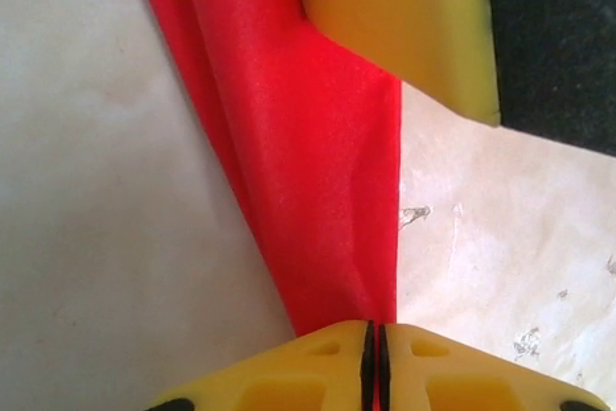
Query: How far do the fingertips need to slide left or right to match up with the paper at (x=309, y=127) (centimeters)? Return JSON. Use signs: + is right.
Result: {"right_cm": -1.2}
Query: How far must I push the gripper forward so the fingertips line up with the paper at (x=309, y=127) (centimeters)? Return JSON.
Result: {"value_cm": 1.3}
